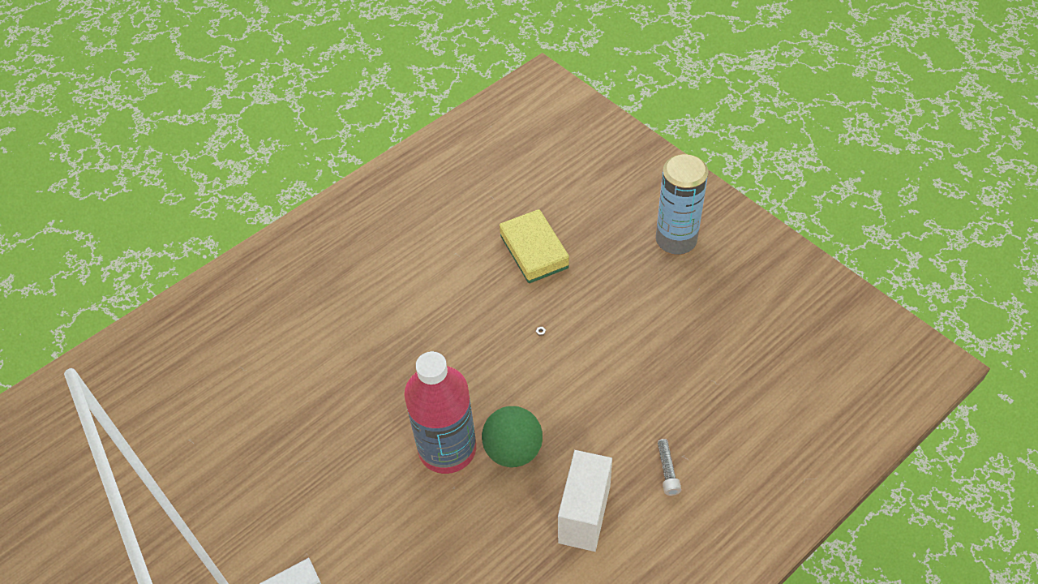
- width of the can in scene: 5 cm
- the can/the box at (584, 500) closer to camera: the box
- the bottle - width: 6 cm
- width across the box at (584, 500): 4 cm
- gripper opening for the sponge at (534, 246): 6 cm
